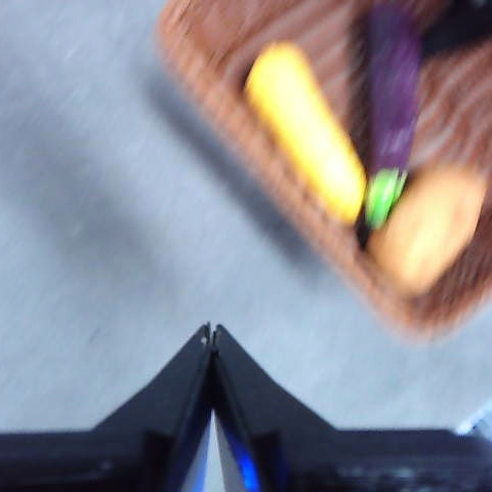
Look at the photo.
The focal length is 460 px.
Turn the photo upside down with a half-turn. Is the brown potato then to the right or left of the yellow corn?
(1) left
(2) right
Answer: 1
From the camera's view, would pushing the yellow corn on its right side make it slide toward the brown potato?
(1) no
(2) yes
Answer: 1
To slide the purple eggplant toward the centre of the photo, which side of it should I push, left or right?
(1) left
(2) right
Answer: 2
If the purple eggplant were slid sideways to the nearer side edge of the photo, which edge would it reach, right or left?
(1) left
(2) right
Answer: 2
